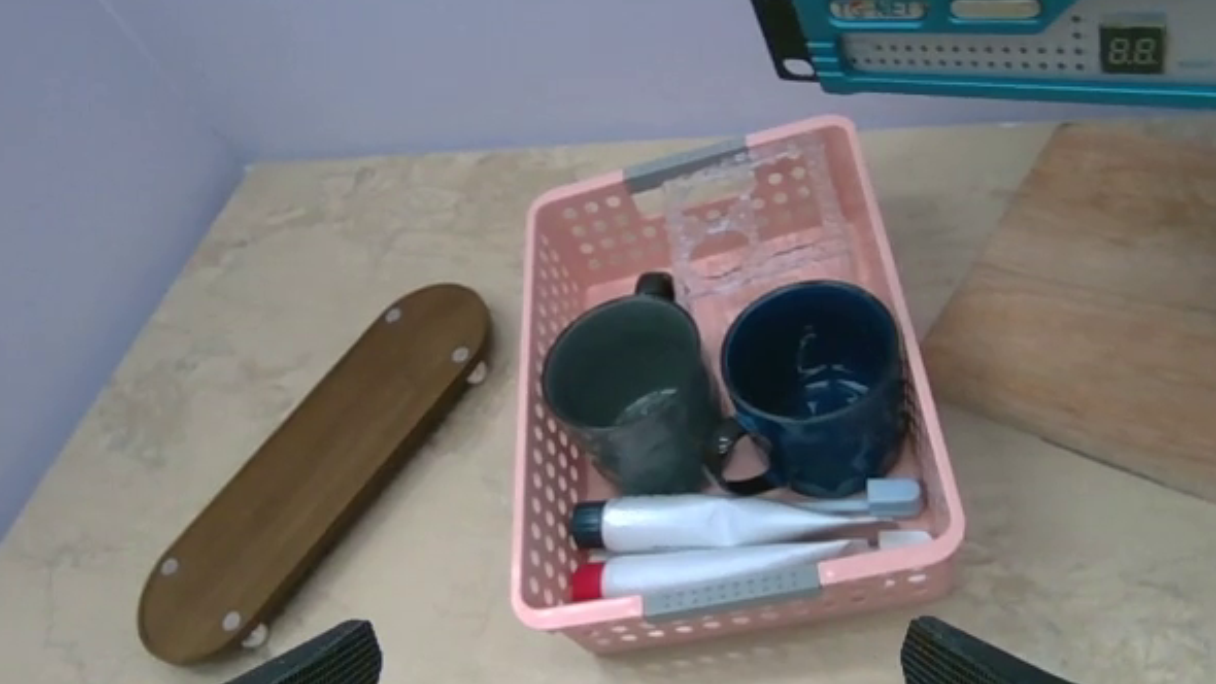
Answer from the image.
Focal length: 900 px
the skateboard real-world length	0.306 metres
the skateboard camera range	0.586 metres
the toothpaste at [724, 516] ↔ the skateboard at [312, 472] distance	0.289 metres
